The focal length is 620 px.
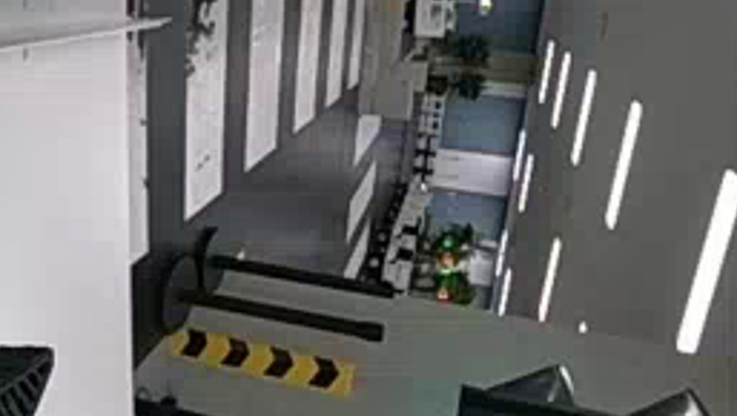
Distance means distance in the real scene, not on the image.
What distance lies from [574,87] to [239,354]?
801.8cm

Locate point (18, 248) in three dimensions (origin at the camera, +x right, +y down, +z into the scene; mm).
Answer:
(-264, 31, 442)

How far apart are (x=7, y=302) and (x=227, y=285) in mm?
2775

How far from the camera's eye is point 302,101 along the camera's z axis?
427.6 centimetres

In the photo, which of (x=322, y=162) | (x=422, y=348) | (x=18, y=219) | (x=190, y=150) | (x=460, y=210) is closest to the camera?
(x=18, y=219)

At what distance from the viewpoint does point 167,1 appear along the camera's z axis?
2113 millimetres

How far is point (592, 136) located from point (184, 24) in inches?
257.88

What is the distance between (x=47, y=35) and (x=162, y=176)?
198.3 cm

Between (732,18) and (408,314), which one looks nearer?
(408,314)

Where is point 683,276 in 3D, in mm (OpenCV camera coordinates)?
(2094, 452, 4509)

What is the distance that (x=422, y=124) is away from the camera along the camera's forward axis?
593.58 inches

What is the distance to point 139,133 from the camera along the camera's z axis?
2.068m

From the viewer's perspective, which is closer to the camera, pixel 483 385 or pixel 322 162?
pixel 483 385

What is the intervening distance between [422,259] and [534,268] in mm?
1846

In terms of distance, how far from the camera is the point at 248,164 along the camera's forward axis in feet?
10.897

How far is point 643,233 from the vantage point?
17.973ft

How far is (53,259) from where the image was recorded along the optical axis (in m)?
0.488

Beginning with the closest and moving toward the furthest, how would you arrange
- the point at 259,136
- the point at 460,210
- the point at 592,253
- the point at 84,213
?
the point at 84,213, the point at 259,136, the point at 592,253, the point at 460,210

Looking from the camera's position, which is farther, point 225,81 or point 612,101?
point 612,101

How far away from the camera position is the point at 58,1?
443mm

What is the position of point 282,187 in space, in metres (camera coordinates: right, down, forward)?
(-0.576, -0.136, 4.077)

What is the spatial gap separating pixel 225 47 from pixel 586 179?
20.102ft

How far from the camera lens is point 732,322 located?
3.759 meters
